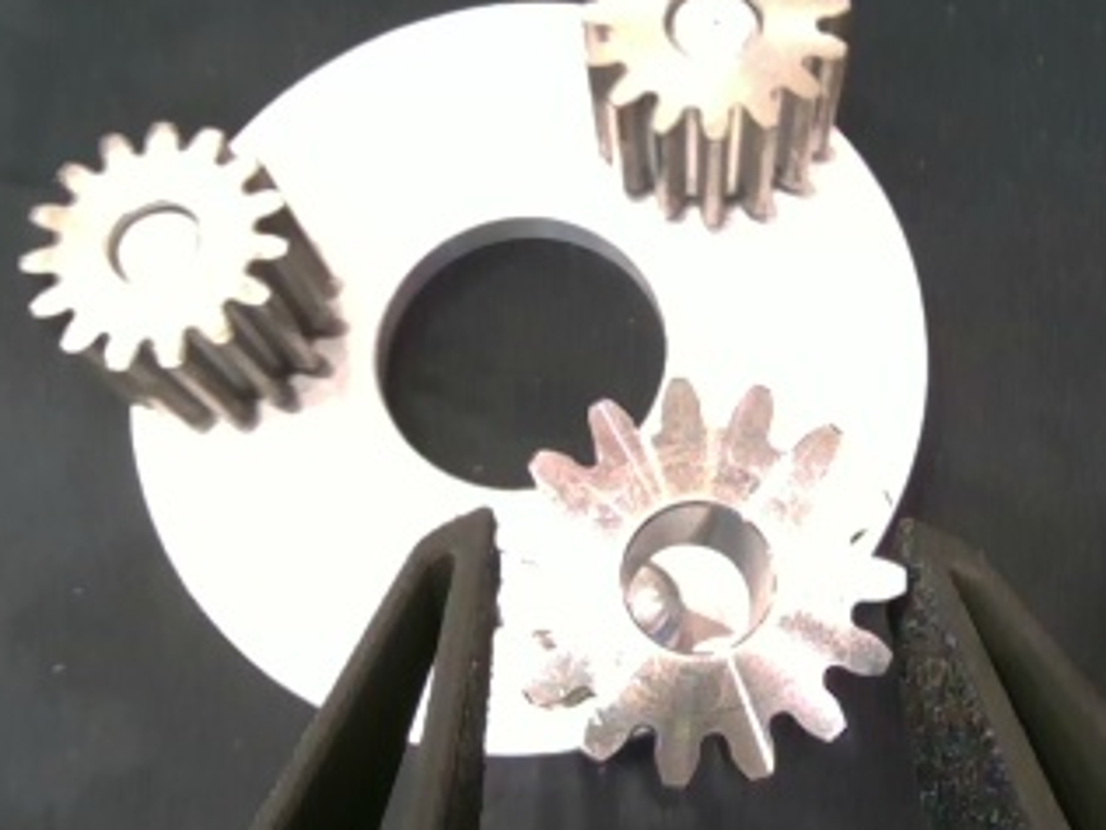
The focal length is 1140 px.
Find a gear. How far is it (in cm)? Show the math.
Position in the image: (190, 288)
Edges: (106, 378), (268, 180)
Span in the image = sqrt((268 - 106)**2 + (378 - 180)**2) = 256 px
Actual span ~ 3.9 cm
Depth = focal length * actual span / span in the image = 1140 * 3.9 / 256 = 17.4 cm
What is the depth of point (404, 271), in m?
0.198
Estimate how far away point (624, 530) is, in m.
0.114
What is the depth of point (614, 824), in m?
0.187
